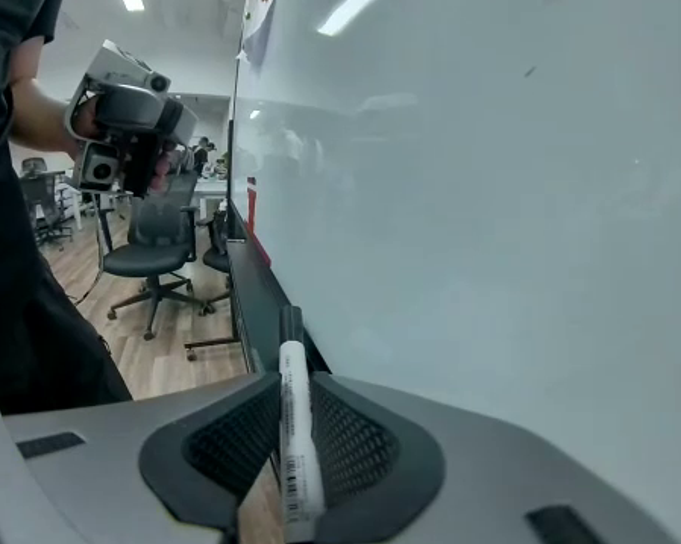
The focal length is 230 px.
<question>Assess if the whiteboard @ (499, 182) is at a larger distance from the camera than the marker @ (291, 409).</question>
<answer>No</answer>
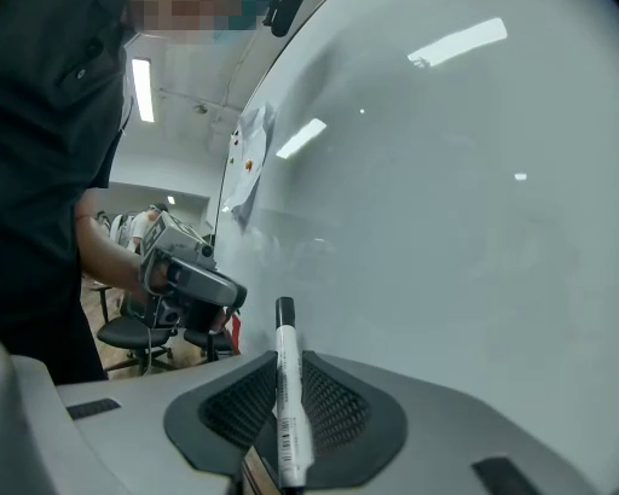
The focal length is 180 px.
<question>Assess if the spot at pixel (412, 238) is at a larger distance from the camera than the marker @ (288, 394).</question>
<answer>Yes</answer>
